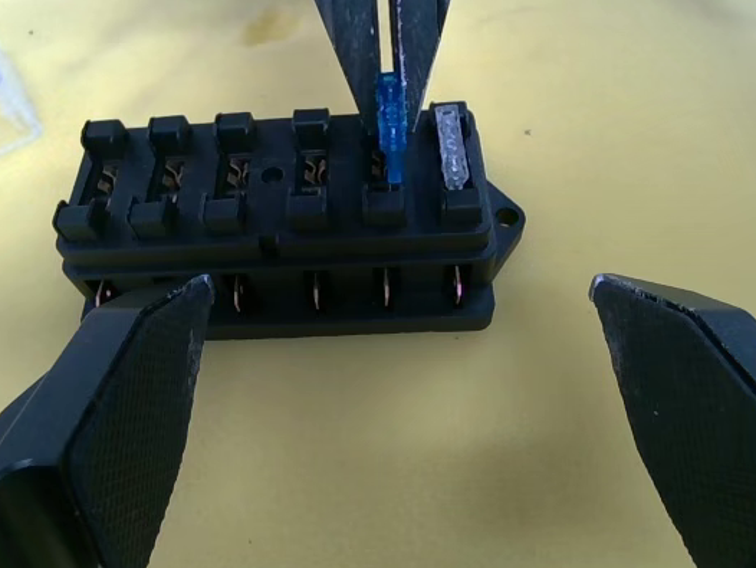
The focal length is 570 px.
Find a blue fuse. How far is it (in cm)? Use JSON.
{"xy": [390, 122], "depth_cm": 10.2}
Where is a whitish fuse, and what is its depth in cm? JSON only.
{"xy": [453, 148], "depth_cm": 10.4}
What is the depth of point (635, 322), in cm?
8.5
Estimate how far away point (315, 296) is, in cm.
11.3
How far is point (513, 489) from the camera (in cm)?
9.9
